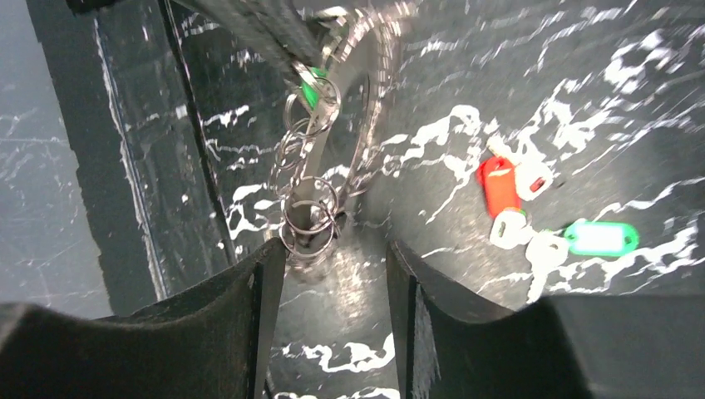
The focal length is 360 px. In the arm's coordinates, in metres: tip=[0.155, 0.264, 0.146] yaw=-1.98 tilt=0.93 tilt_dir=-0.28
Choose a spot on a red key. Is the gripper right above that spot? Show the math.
Red key: pixel (495, 172)
Where the gripper would land: (370, 233)
Offset right in the picture ~ 0.091 m
Offset up in the picture ~ 0.044 m
Picture right, in the arm's axes = (cos(yaw), sin(yaw)) = (cos(-1.98), sin(-1.98)) = (-0.398, -0.917)
Picture up, in the arm's axes = (-sin(yaw), cos(yaw)) = (0.917, -0.398)
Move = offset right * picture right + offset up * picture up = 0.091 * (-0.398, -0.917) + 0.044 * (0.917, -0.398) = (0.004, -0.101) m
Target = tip + move = (0.155, 0.264) + (0.004, -0.101) = (0.159, 0.163) m
Distance to move = sqrt(0.004**2 + (-0.101)**2) = 0.101 m
Lined up (within 0.02 m)? 0.101 >= 0.02, so no
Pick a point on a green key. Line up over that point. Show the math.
Green key: pixel (598, 238)
Where the gripper would land: (370, 233)
Offset right in the picture ~ 0.161 m
Offset up in the picture ~ -0.003 m
Picture right, in the arm's axes = (cos(yaw), sin(yaw)) = (cos(-1.98), sin(-1.98)) = (-0.398, -0.917)
Picture up, in the arm's axes = (-sin(yaw), cos(yaw)) = (0.917, -0.398)
Move = offset right * picture right + offset up * picture up = 0.161 * (-0.398, -0.917) + (-0.003) * (0.917, -0.398) = (-0.067, -0.146) m
Target = tip + move = (0.155, 0.264) + (-0.067, -0.146) = (0.088, 0.118) m
Distance to move = sqrt((-0.067)**2 + (-0.146)**2) = 0.161 m
Lined up before moving (within 0.02 m)? 0.161 >= 0.02, so no
